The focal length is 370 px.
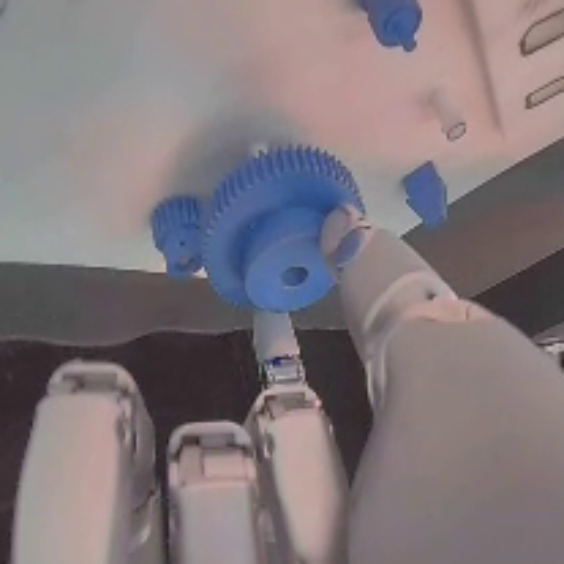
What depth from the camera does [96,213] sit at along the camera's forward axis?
0.136 m

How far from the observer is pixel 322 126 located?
0.468 feet

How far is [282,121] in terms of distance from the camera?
0.439 feet

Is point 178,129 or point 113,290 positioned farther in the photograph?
point 113,290

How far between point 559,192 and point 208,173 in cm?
30.2

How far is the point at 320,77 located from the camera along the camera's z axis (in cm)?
12.1

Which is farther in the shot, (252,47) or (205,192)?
(205,192)

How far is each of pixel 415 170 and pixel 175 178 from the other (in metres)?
0.120

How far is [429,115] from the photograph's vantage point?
6.01 inches

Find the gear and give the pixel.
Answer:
(276, 224)

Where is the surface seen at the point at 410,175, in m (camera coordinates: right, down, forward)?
(0.066, -0.047, 0.188)

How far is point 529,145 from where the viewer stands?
190 mm

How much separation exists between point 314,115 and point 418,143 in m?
0.062

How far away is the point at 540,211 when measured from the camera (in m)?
0.299

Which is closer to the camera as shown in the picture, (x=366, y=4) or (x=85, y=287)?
(x=366, y=4)

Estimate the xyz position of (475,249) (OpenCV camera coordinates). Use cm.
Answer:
(19.4, -3.3, 34.3)

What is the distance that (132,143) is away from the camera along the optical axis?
0.384ft

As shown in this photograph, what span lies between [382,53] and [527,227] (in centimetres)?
30.8
